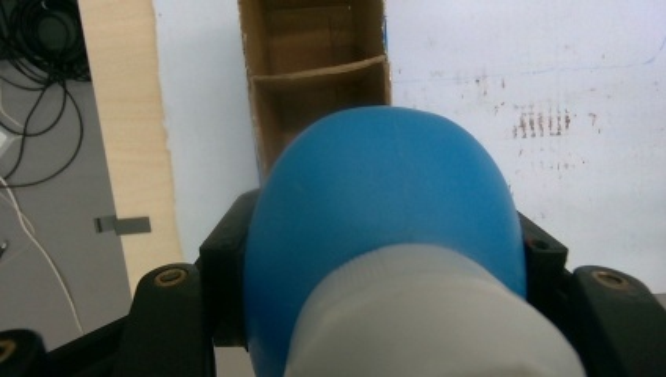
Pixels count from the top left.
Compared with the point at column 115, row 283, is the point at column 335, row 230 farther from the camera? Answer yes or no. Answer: No
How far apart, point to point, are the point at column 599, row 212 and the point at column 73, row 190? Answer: 137.1cm
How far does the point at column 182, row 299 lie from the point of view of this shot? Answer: 6.6cm
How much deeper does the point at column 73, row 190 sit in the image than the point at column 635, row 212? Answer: 66.8cm
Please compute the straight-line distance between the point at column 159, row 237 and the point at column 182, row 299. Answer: 42.8cm
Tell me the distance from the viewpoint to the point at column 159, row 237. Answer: 44.4cm
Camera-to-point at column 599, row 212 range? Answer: 43.7cm
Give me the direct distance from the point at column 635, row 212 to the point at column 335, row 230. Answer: 53.9cm
